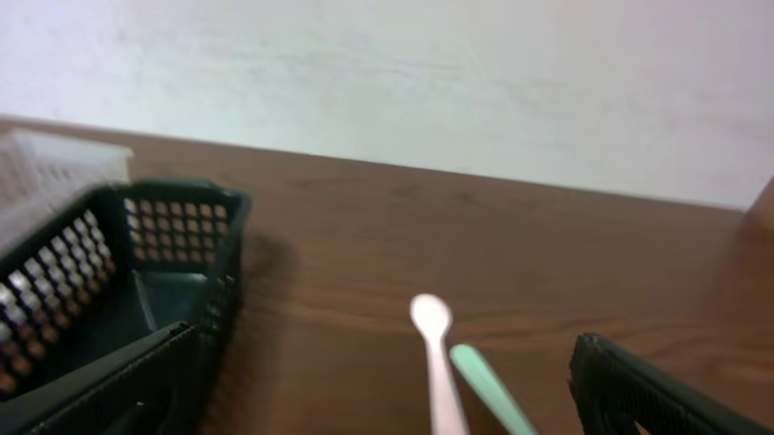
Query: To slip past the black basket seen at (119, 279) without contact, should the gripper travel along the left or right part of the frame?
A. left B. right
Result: B. right
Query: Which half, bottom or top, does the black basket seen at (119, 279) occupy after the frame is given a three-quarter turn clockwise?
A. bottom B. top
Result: A. bottom
